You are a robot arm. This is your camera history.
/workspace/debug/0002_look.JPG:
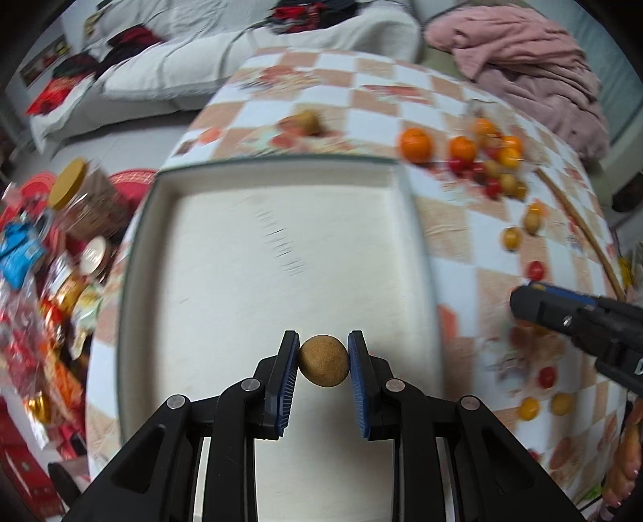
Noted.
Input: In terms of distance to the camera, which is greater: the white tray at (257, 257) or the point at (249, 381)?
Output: the white tray at (257, 257)
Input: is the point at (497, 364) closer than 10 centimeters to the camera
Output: no
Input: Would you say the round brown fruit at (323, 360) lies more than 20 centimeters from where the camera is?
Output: no
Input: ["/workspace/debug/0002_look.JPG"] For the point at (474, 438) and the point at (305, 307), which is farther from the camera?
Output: the point at (305, 307)
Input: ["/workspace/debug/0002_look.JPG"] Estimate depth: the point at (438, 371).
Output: 13.1 centimeters
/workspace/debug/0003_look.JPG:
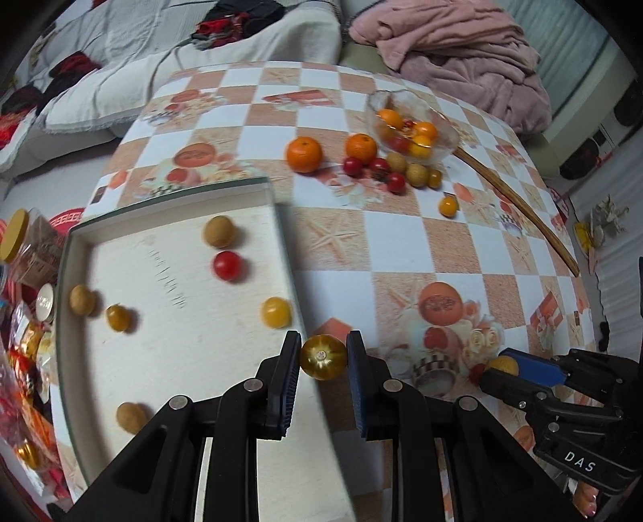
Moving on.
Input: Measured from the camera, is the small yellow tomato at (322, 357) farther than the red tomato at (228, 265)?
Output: no
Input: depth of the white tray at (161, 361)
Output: 15.0 centimeters
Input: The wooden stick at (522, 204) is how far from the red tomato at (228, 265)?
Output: 41.2 centimeters
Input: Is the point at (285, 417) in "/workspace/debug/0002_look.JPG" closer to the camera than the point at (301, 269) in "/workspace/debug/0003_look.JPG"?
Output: yes
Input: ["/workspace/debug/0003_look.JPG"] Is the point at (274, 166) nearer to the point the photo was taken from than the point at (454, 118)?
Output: yes
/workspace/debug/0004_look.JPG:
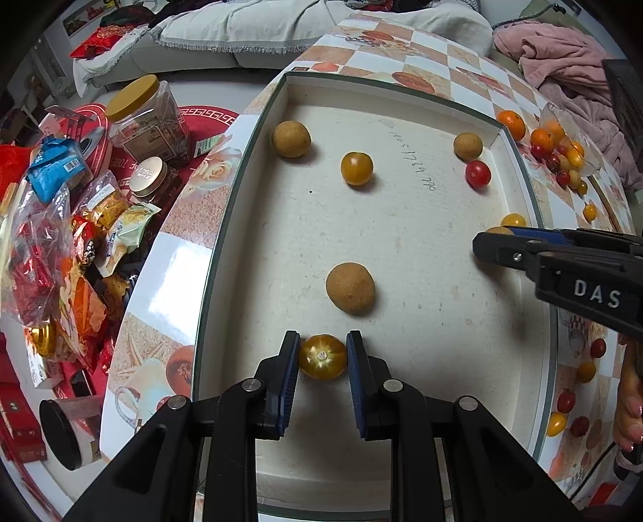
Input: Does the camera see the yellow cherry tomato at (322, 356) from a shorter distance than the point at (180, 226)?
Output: yes
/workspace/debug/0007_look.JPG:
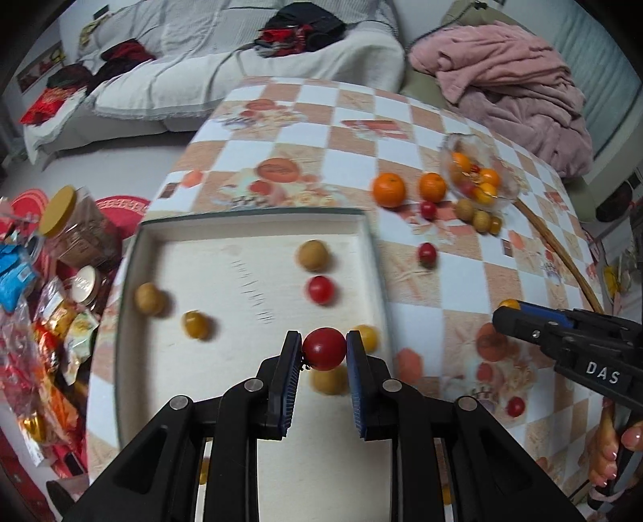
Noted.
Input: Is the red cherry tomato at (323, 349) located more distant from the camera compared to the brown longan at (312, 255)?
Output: no
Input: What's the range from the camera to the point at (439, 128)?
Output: 35.0 centimeters
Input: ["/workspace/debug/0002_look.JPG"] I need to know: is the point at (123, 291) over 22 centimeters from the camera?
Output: no
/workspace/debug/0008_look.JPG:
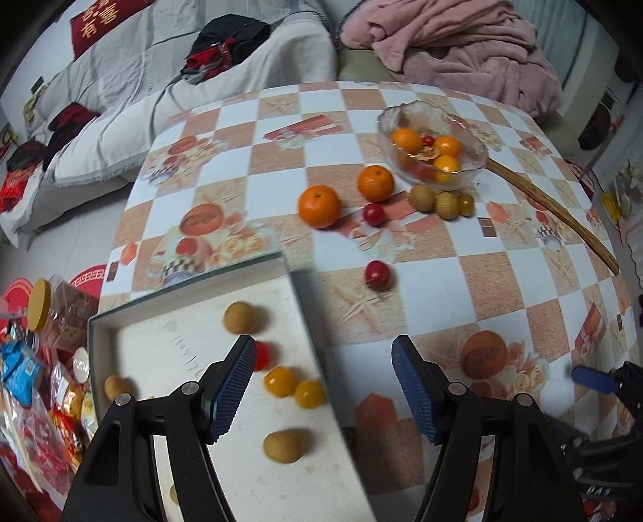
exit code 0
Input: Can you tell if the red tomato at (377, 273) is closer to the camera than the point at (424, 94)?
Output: yes
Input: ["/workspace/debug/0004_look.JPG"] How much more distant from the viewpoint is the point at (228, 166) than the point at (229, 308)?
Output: 3.7 centimeters
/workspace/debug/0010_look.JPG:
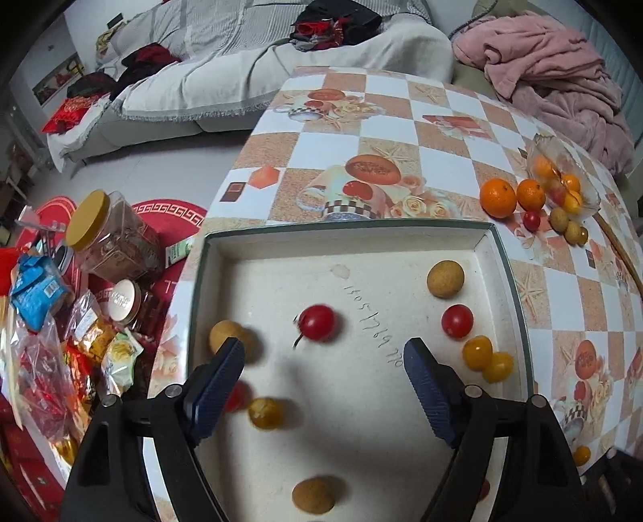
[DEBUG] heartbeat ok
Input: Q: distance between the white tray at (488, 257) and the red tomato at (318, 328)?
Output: 14.0 centimeters
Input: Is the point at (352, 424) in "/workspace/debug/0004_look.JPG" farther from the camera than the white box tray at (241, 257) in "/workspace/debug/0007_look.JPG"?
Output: no
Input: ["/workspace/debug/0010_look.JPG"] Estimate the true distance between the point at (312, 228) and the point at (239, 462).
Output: 16.4 centimeters
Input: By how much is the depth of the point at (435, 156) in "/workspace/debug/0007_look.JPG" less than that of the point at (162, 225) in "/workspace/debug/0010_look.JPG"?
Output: 13.3 centimeters
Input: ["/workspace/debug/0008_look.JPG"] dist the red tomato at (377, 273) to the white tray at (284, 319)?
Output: 8.0 centimeters
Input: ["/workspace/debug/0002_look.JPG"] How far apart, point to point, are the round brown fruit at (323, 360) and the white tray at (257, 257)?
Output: 10.2 centimeters
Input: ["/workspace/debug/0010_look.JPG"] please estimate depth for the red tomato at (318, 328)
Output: 14.2 centimeters
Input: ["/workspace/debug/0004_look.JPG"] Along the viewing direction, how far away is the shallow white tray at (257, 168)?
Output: 14.2 centimeters
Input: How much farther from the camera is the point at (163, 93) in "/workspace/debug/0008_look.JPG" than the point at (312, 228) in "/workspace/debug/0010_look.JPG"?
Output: 42.6 centimeters
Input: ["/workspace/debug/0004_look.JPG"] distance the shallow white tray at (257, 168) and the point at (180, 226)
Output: 6.8 centimeters
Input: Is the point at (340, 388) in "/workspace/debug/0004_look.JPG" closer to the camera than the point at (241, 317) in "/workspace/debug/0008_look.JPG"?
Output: yes
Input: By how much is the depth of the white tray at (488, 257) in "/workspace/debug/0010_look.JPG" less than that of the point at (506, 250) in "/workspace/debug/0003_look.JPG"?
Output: 9.3 centimeters
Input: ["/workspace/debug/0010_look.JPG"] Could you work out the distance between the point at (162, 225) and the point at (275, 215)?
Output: 40.2 centimeters
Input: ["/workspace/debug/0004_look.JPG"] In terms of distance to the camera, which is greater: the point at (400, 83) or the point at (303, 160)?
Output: the point at (400, 83)
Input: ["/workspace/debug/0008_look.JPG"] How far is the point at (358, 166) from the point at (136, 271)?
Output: 27.5 centimeters
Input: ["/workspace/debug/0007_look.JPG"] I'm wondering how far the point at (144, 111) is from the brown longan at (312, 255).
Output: 114.7 centimeters
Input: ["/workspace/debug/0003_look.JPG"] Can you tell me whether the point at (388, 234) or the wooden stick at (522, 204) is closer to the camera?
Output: the point at (388, 234)
